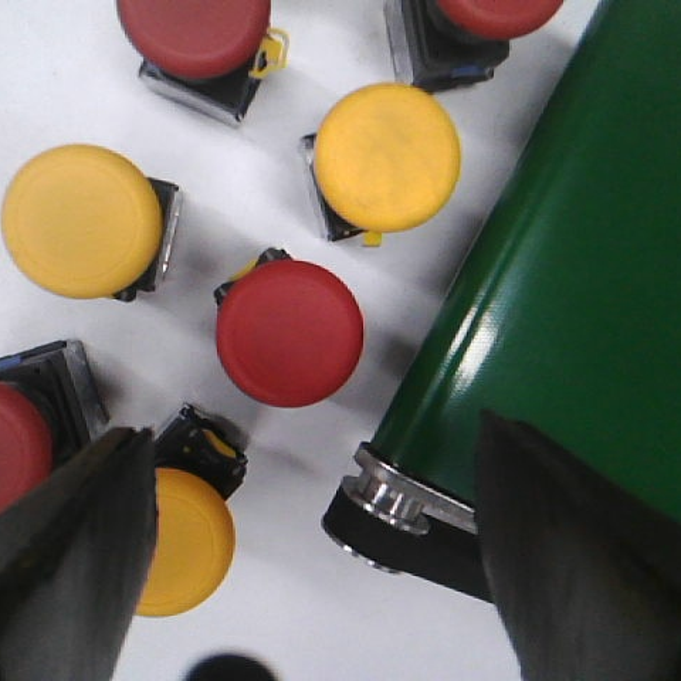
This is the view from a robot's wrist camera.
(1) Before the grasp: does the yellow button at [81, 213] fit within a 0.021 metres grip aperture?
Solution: no
